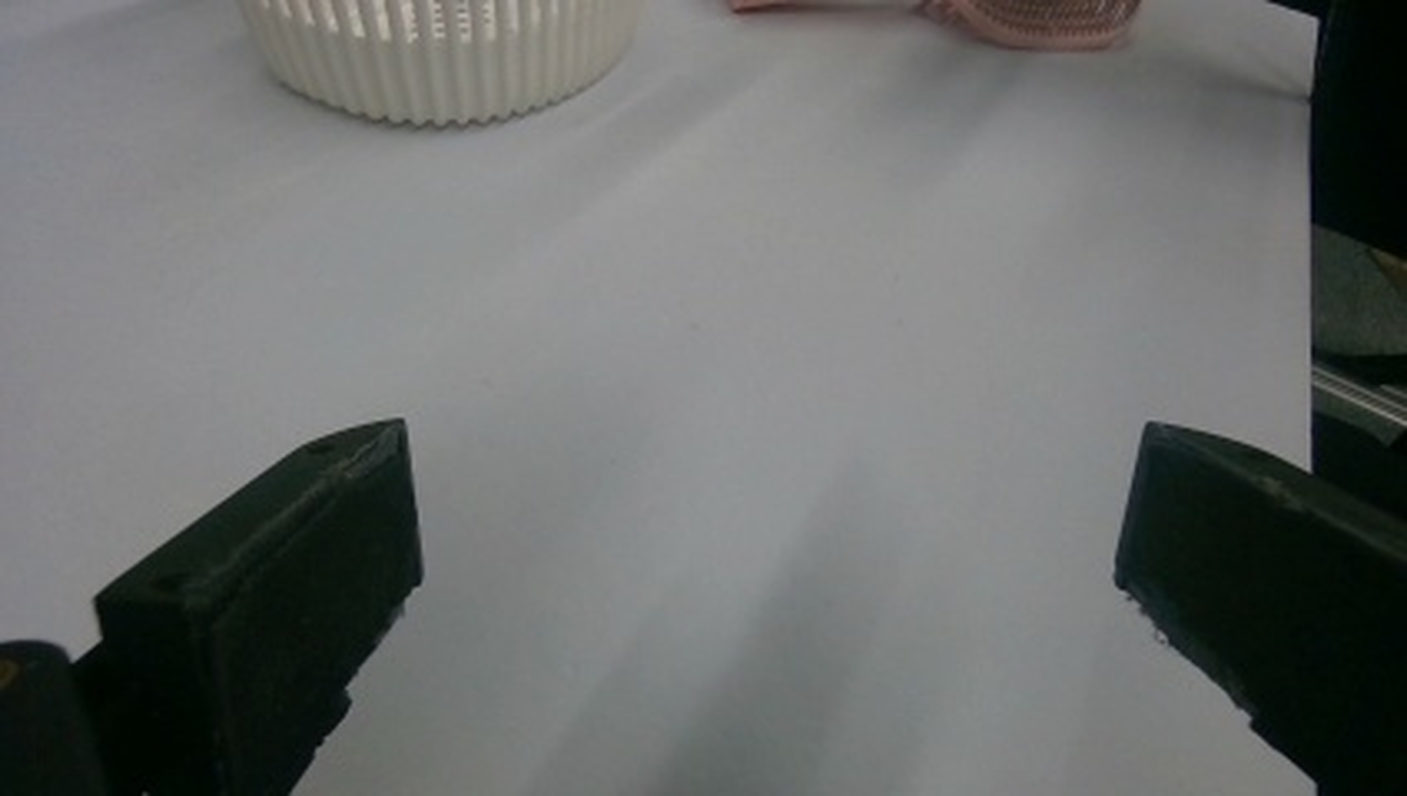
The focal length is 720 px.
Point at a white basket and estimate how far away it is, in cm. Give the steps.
Pixel: (462, 61)
Opposite edges: (267, 63), (615, 63)
Size in pixels = 615 − 267 = 348 px
Physical size ≈ 11.9 cm
Distance from the camera = focal length × physical size / size in pixels = 720 × 11.9 / 348 = 24.6 cm
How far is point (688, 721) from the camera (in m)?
0.144
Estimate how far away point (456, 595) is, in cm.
15.3
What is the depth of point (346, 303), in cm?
19.9
